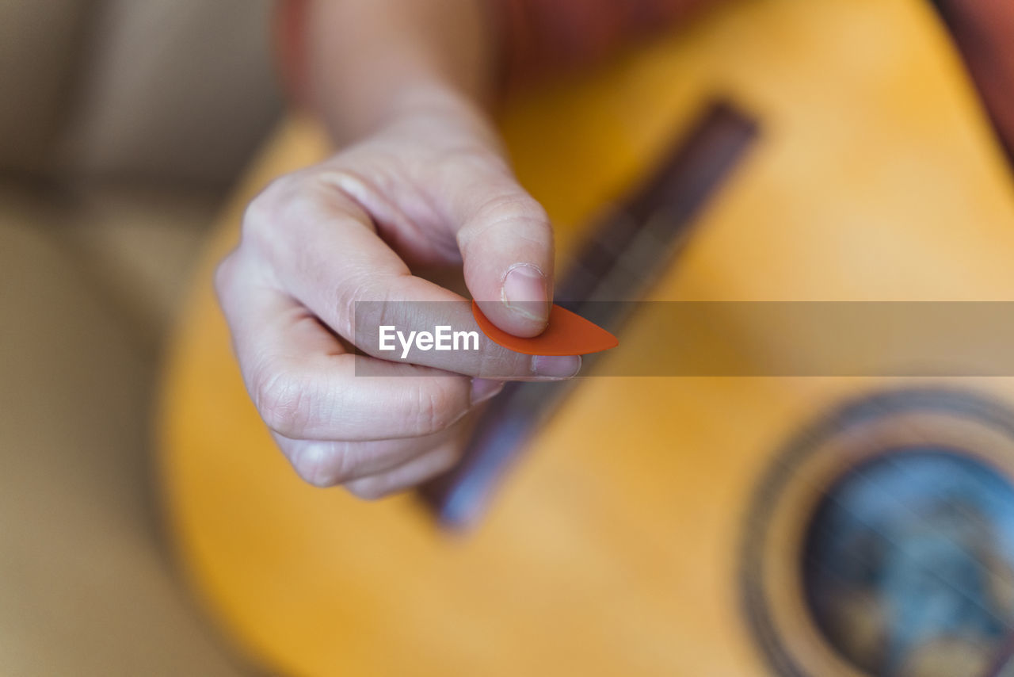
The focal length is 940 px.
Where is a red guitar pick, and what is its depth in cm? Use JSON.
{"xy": [553, 336], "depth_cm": 19.6}
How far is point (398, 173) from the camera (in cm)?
22.7
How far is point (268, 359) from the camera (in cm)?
20.8
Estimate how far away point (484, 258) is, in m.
0.191
